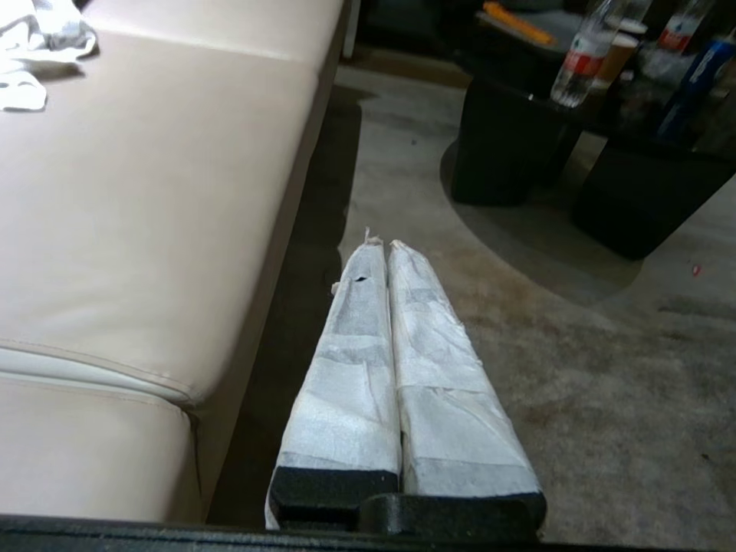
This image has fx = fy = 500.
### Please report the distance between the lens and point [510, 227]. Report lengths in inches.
56.5 in

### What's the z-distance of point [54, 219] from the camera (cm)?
47.6 cm

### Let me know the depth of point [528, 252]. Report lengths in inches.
53.6 in

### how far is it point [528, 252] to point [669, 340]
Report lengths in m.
0.384 m

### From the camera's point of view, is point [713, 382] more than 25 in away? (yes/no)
yes

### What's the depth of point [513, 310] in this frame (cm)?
117.5 cm

